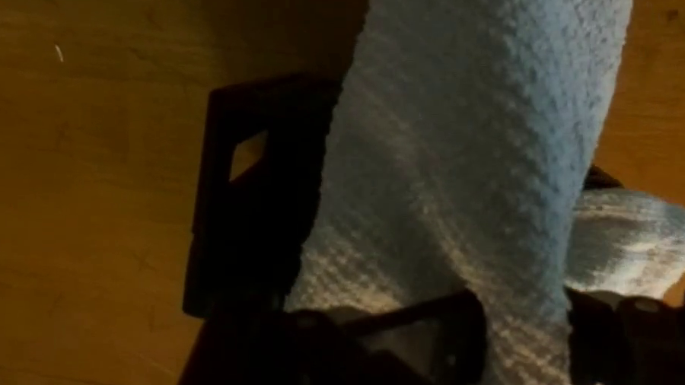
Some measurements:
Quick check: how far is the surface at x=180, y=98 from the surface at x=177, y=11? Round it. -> ~5 centimeters.
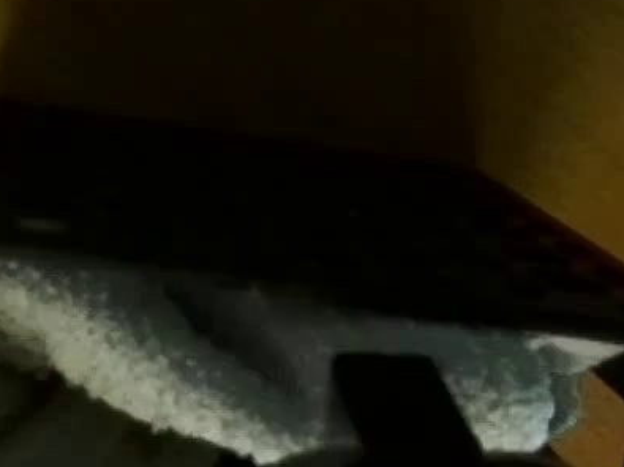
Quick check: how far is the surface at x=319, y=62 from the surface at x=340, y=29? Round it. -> ~1 centimeter.
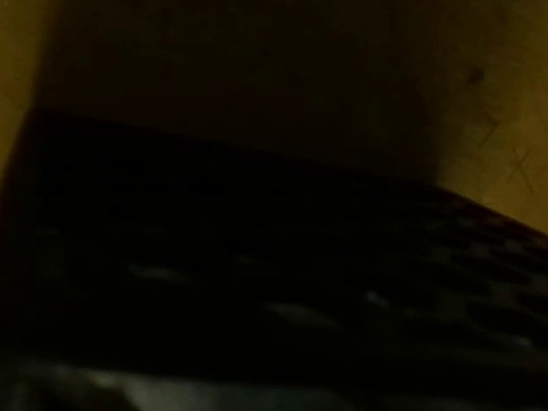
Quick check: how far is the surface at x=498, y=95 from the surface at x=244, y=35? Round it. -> ~9 centimeters.
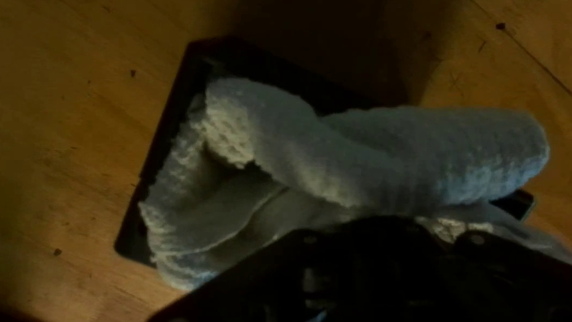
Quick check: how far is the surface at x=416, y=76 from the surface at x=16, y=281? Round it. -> ~32 centimeters.
